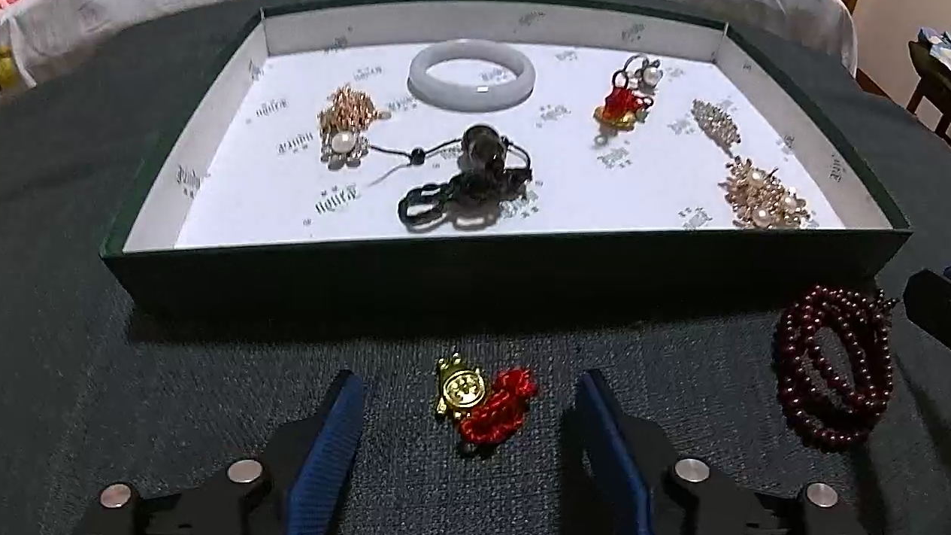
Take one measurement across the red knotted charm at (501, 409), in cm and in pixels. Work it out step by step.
Real size ≈ 2.4 cm
Opposite edges: (474, 445), (530, 374)
Apparent size = sqrt((530 - 474)^2 + (445 - 374)^2) = 90 px
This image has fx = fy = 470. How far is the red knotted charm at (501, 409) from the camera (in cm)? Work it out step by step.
Distance from the camera = focal length * real size / apparent size = 470 * 2.4 / 90 = 12.5 cm
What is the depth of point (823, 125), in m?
0.20
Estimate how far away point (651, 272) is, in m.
0.14
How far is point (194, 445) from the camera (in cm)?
11.4
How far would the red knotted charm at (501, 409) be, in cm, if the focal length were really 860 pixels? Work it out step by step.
Distance from the camera = focal length * real size / apparent size = 860 * 2.4 / 90 = 22.9 cm
